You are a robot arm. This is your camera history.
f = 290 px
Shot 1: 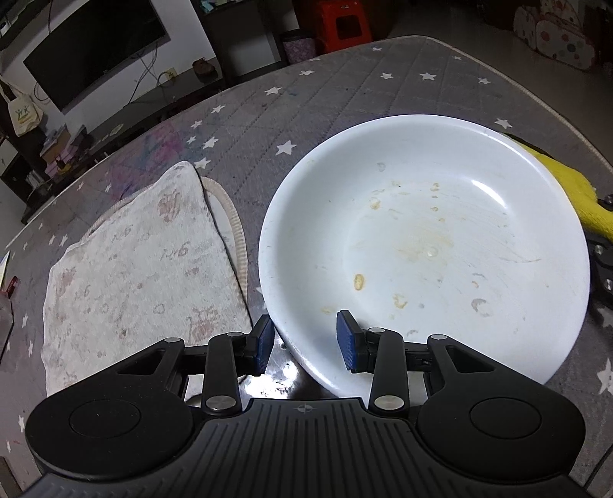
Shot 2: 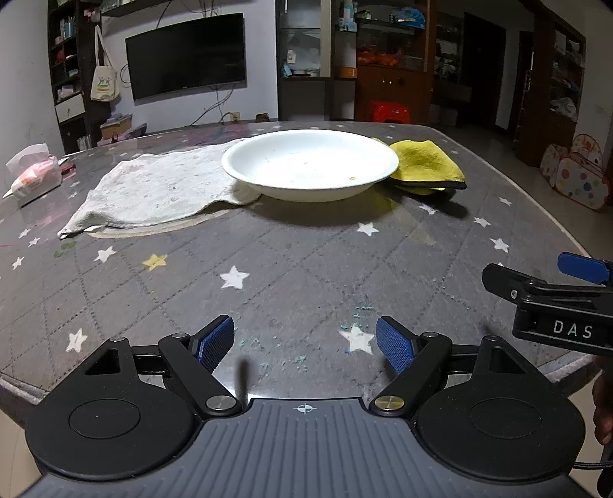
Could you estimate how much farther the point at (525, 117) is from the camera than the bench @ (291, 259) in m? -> Around 2.290 m deeper.
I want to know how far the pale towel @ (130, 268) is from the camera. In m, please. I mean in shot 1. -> The depth is 0.261 m.
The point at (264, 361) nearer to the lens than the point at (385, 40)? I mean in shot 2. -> Yep
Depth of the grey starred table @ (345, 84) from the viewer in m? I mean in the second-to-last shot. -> 0.340 m or so.
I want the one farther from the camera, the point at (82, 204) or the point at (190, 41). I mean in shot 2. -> The point at (190, 41) is farther.
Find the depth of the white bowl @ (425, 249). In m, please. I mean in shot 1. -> 0.183 m.
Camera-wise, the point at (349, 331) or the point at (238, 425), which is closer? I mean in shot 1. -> The point at (238, 425) is closer to the camera.
